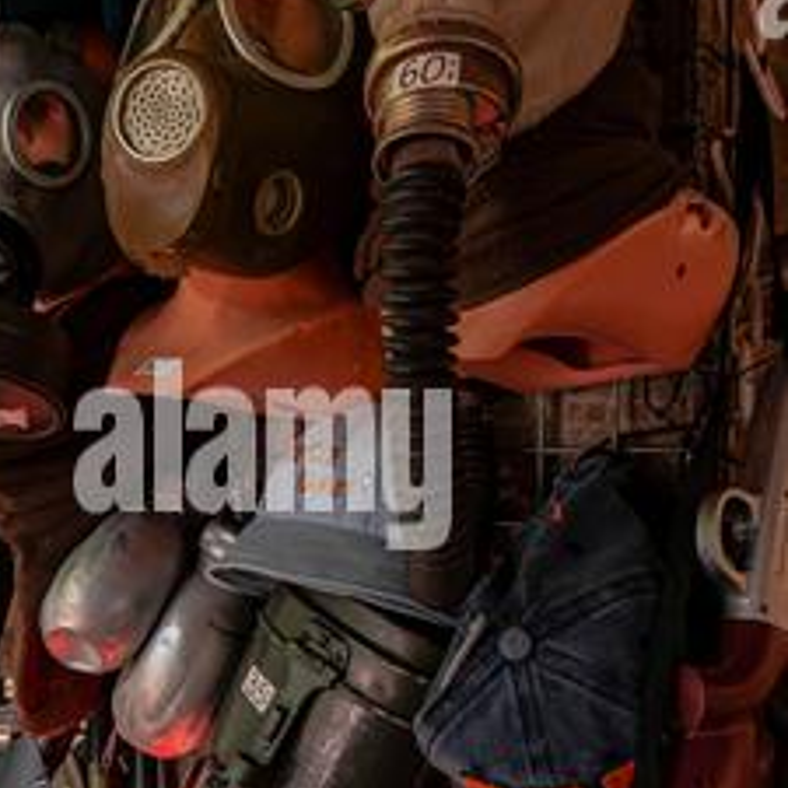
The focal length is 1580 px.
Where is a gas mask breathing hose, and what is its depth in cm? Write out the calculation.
Location: (432, 341)
Edge pixels: (415, 141), (450, 607)
Apparent span = √((450 − 415)² + (607 − 141)²) = 467 px
Physical span ≈ 26.9 cm
Distance from the camera = focal length × physical span / apparent span = 1580 × 26.9 / 467 = 91.0 cm
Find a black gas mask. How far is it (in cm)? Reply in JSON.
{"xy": [12, 239], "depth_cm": 117.6}
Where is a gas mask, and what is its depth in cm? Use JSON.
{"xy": [467, 92], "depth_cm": 89.9}
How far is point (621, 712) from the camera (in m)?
0.952
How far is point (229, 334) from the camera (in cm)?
113.7
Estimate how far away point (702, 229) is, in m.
0.995
